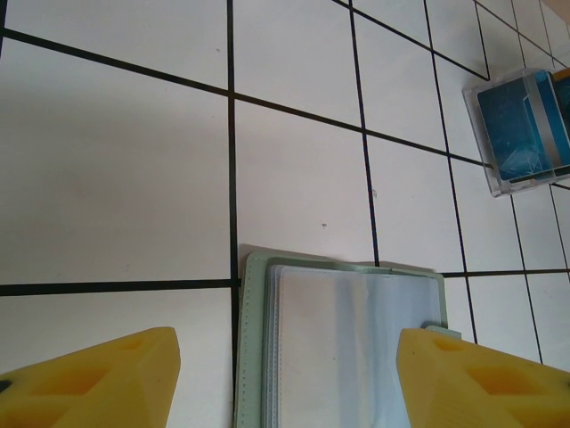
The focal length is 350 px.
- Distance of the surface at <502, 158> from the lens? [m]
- roughly 0.328m
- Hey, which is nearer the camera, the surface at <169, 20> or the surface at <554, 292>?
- the surface at <169, 20>
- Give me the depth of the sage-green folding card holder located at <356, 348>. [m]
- roughly 0.195m
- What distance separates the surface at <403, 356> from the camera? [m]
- roughly 0.089m
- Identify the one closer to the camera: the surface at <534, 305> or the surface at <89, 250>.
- the surface at <89, 250>
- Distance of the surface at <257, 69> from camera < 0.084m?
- no
